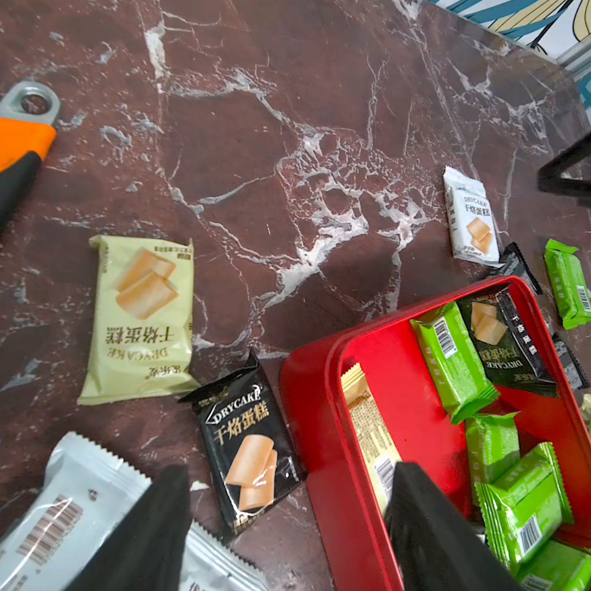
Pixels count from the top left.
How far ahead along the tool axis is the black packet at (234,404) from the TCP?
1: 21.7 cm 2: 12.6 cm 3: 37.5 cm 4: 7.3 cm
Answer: 4
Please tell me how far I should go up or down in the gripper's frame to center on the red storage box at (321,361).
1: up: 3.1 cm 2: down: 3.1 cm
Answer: 2
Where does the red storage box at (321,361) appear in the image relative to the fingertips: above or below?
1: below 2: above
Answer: 2
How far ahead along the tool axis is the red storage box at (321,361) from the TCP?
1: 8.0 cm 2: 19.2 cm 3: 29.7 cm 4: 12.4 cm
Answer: 1
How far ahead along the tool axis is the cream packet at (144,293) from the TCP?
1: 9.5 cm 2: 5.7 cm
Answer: 1
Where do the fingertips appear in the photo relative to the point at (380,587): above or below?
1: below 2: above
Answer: 2
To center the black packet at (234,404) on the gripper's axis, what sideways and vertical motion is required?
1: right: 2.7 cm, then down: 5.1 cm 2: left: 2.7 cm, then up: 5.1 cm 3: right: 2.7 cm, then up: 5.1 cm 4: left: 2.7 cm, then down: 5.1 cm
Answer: 4
